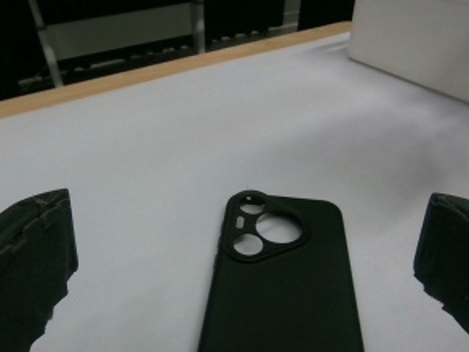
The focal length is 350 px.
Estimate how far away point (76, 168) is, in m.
0.289
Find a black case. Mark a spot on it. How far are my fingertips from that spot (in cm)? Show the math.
Where the fingertips would meet: pixel (243, 198), depth ≈ 11.2 cm
Black case: pixel (282, 304), depth ≈ 17.8 cm
Forward = object depth − fingertip depth = 17.8 − 11.2 = 6.6 cm
Right of the fingertips ≈ 2.6 cm
Down from the fingertips ≈ 5.6 cm
Distance = √(forward² + right² + down²) = √(6.6² + 2.6² + 5.6²) = 9.0 cm
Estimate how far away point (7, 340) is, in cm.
6.4
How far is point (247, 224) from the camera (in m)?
0.224
